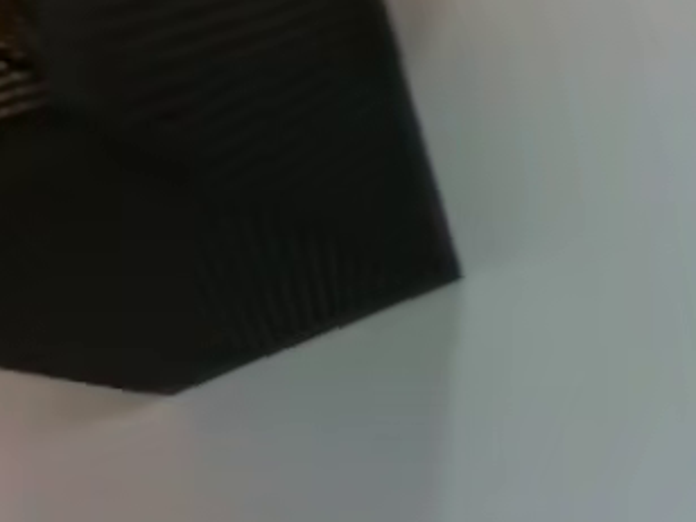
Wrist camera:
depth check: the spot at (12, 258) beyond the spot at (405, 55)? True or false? False
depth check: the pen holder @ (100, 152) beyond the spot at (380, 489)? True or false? False
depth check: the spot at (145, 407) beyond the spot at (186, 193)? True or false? True
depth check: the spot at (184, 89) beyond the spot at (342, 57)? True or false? False
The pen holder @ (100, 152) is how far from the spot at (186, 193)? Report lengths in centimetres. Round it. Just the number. 2
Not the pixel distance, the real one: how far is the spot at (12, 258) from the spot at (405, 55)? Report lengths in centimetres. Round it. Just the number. 10
